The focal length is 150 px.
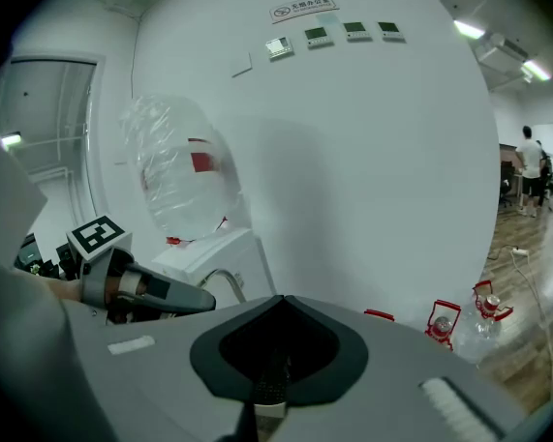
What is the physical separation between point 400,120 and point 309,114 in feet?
0.874

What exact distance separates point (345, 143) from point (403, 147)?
0.174 m

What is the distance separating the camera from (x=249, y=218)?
546 millimetres

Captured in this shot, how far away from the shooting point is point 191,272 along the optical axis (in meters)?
0.301

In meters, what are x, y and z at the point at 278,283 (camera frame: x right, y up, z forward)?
(0.006, -0.275, 0.609)

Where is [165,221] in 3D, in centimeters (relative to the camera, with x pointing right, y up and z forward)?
(-30.5, 0.2, 35.4)

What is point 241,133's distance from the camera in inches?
17.97

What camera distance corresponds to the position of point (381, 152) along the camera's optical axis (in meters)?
0.336

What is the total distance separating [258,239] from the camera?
564 millimetres

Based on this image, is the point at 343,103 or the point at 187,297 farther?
the point at 343,103

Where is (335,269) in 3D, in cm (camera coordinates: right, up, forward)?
(21.6, -17.9, 49.5)

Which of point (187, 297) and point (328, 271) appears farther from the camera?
point (328, 271)

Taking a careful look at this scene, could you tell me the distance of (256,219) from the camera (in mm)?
539

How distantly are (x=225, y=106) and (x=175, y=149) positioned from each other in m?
0.264

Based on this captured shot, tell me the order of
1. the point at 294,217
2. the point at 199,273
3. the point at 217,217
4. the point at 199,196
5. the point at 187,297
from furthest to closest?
the point at 294,217 > the point at 217,217 > the point at 199,196 > the point at 199,273 > the point at 187,297

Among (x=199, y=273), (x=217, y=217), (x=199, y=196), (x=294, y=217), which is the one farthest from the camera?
(x=294, y=217)

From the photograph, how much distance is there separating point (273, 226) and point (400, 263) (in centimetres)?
48.1

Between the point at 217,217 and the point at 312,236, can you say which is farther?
the point at 312,236

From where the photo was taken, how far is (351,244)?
447 mm

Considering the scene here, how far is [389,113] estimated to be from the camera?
0.290 m

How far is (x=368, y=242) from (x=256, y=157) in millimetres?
467

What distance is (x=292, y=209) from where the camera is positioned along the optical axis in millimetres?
480

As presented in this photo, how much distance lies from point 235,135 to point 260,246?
41.4 centimetres
